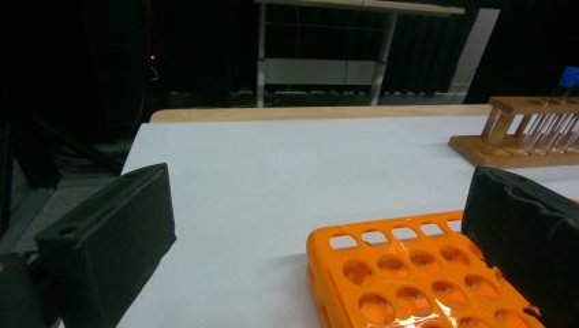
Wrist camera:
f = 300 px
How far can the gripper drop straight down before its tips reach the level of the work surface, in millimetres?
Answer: The tool tip's height over the work surface is 123 mm.
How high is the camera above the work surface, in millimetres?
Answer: The lens's height over the work surface is 189 mm.
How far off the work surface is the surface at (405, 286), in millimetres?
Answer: The surface at (405, 286) is 47 mm above the work surface.
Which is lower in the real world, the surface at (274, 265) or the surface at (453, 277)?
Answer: The one that's lower is the surface at (274, 265).
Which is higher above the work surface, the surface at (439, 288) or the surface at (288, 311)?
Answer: Of the surface at (439, 288) and the surface at (288, 311), the surface at (439, 288) is higher.
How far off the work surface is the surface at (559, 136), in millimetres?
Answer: Relative to the work surface, the height of the surface at (559, 136) is 35 mm.
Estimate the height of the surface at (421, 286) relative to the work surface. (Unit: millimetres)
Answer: Relative to the work surface, the height of the surface at (421, 286) is 48 mm.
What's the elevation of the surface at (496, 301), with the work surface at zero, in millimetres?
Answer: Relative to the work surface, the height of the surface at (496, 301) is 47 mm.
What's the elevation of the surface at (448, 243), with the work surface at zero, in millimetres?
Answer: Relative to the work surface, the height of the surface at (448, 243) is 48 mm.
